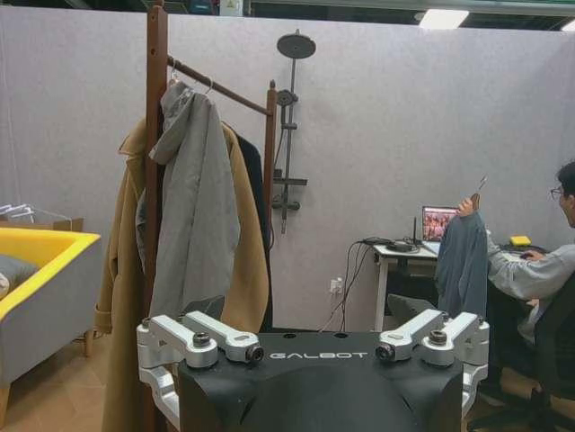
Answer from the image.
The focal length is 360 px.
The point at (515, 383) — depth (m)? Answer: 2.006 m
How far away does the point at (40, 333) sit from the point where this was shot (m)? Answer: 1.660 m
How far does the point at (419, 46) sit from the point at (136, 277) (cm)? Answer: 229.1 cm
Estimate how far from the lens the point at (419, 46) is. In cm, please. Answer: 235.6 cm
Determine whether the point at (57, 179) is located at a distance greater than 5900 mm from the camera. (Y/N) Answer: N
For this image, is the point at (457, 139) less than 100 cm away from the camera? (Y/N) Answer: N
